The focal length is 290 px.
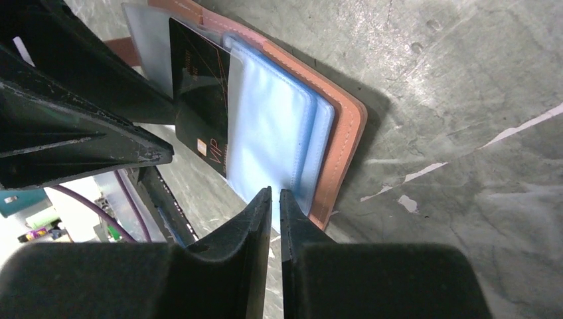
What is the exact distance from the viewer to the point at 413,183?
10.5cm

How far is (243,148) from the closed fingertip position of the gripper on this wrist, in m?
0.032

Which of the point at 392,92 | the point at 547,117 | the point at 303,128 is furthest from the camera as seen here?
the point at 303,128

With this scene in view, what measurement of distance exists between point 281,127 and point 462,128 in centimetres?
7.2

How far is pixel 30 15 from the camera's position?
5.81 inches

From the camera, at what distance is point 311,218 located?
0.460 ft

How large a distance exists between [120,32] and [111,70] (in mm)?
104

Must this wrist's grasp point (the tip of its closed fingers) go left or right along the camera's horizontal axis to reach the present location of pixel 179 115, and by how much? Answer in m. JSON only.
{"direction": "left", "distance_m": 0.067}

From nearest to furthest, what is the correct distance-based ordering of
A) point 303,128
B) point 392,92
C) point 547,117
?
point 547,117 < point 392,92 < point 303,128

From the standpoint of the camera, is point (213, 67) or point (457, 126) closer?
point (457, 126)

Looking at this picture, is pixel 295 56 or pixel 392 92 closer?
pixel 392 92

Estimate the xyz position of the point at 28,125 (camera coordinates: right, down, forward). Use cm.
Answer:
(-12.0, -1.5, 13.3)

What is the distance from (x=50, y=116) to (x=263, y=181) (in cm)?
10.5

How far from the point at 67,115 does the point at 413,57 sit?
14.9cm

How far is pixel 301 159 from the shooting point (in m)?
0.128

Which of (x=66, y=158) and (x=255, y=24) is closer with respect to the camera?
(x=255, y=24)

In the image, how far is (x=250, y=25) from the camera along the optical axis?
0.435 feet

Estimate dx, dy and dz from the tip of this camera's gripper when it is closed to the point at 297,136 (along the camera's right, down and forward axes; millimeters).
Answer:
(10, -28, -25)

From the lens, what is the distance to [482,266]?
0.098m

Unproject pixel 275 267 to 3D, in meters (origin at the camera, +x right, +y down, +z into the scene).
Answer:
(-0.002, 0.016, 0.042)

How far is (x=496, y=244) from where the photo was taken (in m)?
0.092

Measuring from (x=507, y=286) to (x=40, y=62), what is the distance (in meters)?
0.245

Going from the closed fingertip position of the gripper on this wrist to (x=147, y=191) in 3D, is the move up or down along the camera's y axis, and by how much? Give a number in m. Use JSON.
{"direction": "down", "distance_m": 0.024}

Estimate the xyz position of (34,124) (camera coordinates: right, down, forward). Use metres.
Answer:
(-0.118, -0.016, 0.134)

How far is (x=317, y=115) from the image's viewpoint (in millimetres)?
113

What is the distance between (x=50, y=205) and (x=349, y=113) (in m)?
2.834

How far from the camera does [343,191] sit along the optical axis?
0.132 meters
